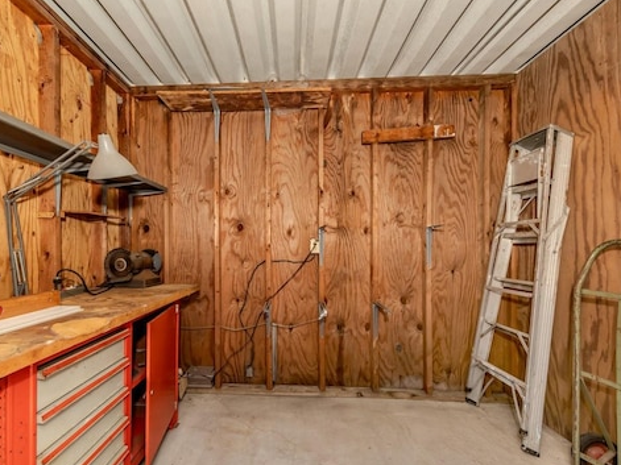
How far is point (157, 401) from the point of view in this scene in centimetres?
147

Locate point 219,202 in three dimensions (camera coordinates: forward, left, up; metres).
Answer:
(2.51, 0.81, 0.25)

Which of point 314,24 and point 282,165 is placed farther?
point 282,165

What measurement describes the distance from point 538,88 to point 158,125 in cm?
298

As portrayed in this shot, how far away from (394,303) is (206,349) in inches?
66.5

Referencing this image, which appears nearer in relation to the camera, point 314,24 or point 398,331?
point 314,24

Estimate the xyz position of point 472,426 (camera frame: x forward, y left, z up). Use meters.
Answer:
(2.14, -1.08, -1.34)

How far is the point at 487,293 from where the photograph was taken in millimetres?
2480

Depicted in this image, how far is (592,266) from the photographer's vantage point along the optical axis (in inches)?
77.5

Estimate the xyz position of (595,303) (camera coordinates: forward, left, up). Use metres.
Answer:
(1.94, -1.62, -0.43)

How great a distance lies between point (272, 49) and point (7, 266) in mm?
2097

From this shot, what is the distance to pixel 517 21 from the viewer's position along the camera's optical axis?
208 centimetres

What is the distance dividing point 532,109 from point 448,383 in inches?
88.4

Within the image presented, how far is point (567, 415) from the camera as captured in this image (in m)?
2.09

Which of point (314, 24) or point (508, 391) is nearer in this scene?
point (314, 24)

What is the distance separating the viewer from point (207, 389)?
7.81ft

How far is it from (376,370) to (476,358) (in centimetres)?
75

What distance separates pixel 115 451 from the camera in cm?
121

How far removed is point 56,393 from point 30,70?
71.6 inches

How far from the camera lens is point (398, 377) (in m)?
2.58

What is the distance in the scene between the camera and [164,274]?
2.47 m
